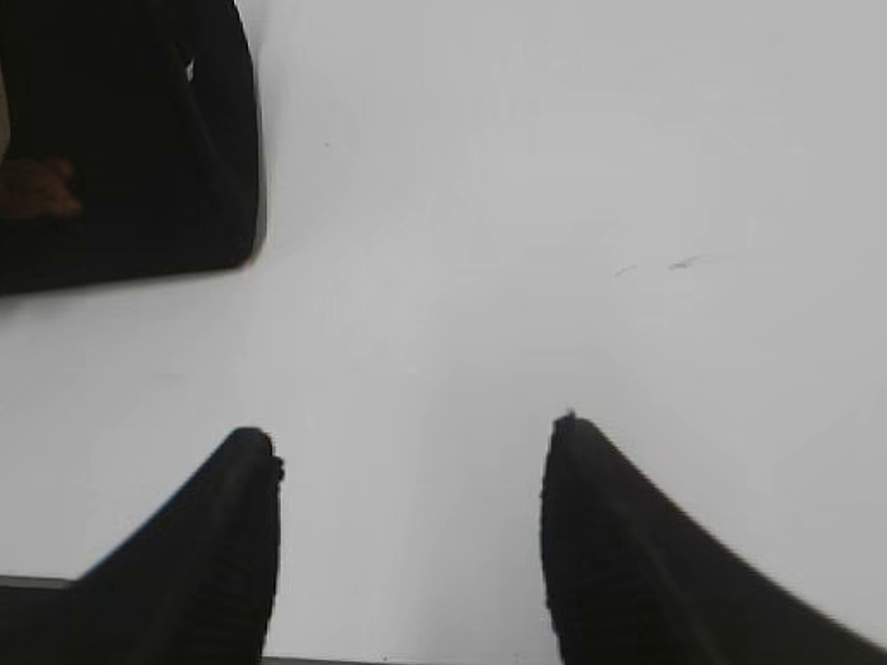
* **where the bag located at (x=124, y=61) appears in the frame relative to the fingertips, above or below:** above
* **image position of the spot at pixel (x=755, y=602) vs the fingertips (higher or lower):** lower
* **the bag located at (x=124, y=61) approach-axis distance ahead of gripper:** 230mm
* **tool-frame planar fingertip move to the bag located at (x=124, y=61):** 102mm to the left, 28mm up
